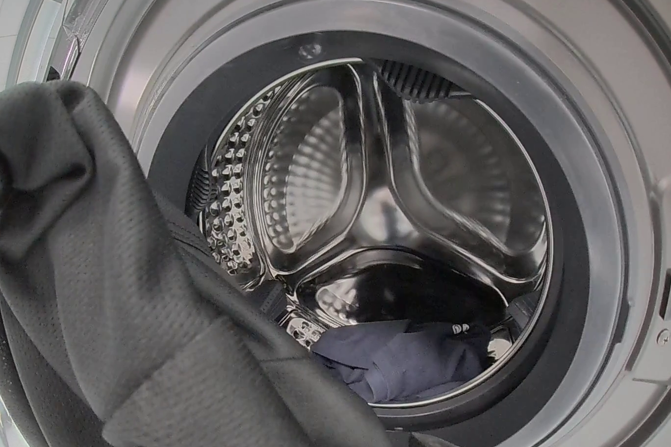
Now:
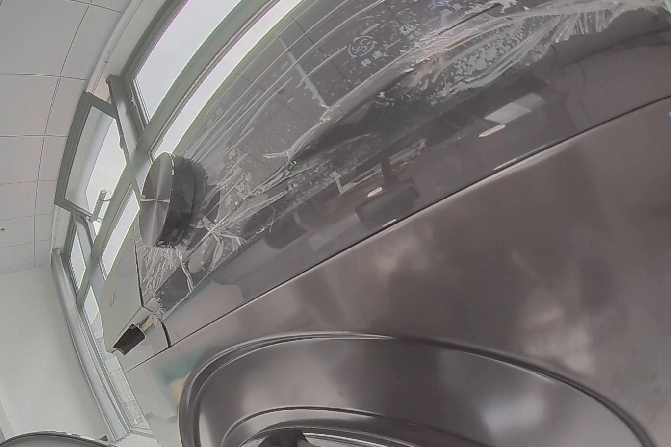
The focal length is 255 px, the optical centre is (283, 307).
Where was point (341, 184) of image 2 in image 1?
out of view
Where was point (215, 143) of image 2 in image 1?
out of view
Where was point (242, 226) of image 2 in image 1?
out of view
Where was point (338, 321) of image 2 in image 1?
out of view
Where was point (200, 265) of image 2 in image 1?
out of view
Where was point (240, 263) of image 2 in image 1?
out of view
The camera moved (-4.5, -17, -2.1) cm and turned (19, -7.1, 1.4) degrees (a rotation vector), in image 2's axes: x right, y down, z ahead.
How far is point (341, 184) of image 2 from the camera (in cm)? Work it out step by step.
In image 1: out of view, so can't triangulate
Depth by eye ≈ 8.6 cm
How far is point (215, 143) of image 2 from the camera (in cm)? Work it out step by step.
In image 1: out of view, so can't triangulate
Depth by eye ≈ 11.7 cm
